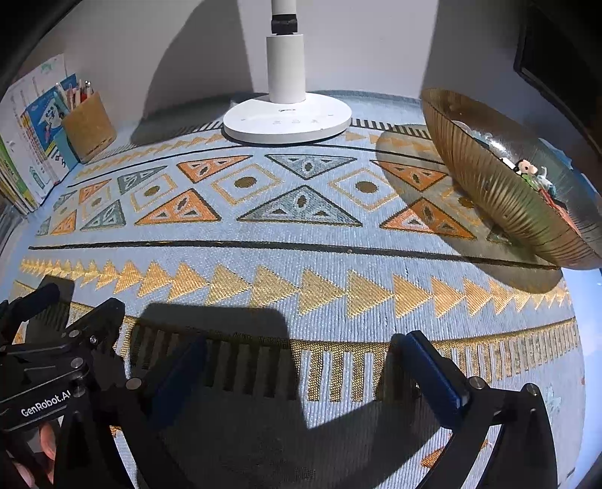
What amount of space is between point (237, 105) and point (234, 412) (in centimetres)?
33.4

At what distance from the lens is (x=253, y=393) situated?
0.10 m

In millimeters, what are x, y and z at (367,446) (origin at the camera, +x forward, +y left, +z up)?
(83, -30, -85)

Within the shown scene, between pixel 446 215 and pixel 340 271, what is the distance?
10.8 cm

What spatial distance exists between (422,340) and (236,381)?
9.2 centimetres

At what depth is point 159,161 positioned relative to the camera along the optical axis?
0.705 feet

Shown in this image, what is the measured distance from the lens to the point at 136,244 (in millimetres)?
149

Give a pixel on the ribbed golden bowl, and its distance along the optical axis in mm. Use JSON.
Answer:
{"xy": [489, 188], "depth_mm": 112}

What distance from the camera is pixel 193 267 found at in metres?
0.14

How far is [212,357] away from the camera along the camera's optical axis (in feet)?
0.35

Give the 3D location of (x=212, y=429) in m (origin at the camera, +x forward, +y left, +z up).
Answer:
(0.087, 0.045, -0.080)

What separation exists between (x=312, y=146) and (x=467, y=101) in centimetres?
22.6

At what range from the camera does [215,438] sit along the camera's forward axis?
84mm

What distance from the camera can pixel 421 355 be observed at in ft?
0.28

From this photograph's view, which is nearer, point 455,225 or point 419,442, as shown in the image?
point 419,442

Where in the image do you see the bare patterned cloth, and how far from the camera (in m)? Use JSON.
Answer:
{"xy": [286, 263], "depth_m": 0.137}

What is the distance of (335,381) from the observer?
102 mm

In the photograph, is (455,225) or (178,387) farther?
(455,225)

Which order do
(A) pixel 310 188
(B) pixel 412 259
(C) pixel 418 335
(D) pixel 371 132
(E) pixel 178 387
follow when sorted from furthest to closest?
(D) pixel 371 132, (A) pixel 310 188, (B) pixel 412 259, (C) pixel 418 335, (E) pixel 178 387
